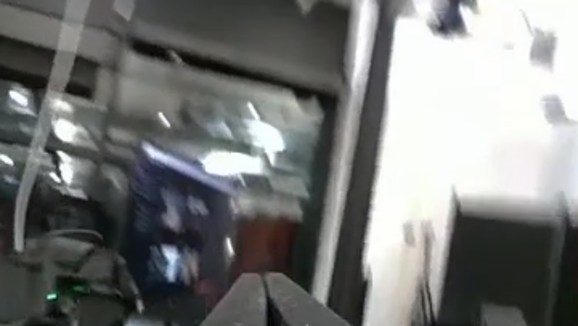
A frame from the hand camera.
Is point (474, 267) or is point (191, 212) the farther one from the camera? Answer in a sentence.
I'd go with point (474, 267).
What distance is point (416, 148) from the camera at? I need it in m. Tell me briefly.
3.41 meters.
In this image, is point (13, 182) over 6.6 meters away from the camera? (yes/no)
no
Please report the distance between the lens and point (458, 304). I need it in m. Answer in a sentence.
It's about 2.99 meters away.
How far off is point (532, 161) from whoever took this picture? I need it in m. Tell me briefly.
3.30 meters, roughly.
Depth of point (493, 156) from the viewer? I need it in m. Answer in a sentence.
It's 3.38 meters away.
